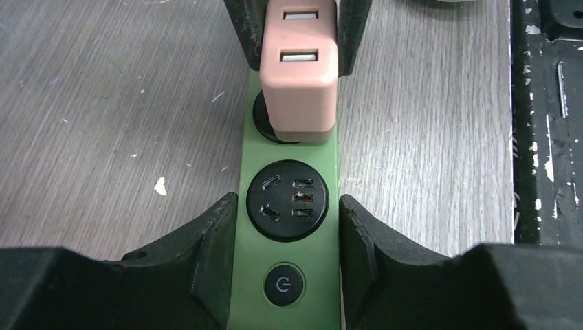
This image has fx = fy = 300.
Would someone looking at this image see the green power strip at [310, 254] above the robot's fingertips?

no

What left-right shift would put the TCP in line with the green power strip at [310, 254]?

right: 0.01 metres

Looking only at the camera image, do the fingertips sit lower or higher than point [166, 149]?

lower

